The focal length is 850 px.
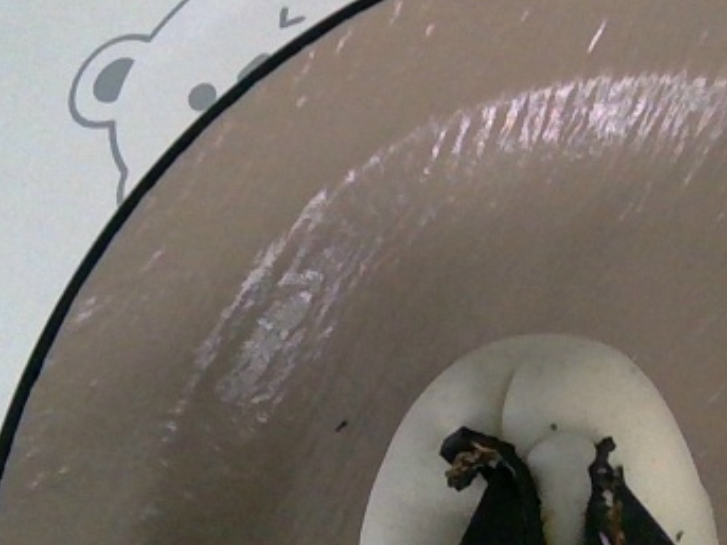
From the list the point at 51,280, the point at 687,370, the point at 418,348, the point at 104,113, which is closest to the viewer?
the point at 687,370

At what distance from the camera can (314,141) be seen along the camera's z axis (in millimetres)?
178

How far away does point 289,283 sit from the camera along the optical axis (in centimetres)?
17.8

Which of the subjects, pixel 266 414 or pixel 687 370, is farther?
pixel 266 414

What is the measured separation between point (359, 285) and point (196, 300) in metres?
0.03

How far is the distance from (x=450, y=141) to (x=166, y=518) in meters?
0.09

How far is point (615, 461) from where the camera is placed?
0.296 feet

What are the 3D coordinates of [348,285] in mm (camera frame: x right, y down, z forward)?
(-3, 3, 178)

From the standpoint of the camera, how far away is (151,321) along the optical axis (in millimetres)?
175

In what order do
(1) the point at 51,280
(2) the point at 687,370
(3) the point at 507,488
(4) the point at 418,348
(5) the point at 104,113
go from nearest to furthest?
(3) the point at 507,488 → (2) the point at 687,370 → (4) the point at 418,348 → (1) the point at 51,280 → (5) the point at 104,113

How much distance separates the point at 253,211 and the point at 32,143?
0.14 m

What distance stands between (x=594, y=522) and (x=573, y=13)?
113mm

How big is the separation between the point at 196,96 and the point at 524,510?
212 mm

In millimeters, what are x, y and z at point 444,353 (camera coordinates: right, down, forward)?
(16, 16, 168)

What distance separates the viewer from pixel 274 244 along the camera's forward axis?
17.9cm

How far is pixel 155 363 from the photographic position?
0.17 m

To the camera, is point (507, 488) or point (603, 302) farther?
point (603, 302)

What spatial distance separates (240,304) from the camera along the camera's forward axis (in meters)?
0.18

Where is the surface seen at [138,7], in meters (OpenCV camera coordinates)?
(-0.074, -0.089, 0.299)

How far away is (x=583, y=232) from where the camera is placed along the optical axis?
0.538 ft

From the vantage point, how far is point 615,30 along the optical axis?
6.30 inches

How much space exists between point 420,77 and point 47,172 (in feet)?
0.50
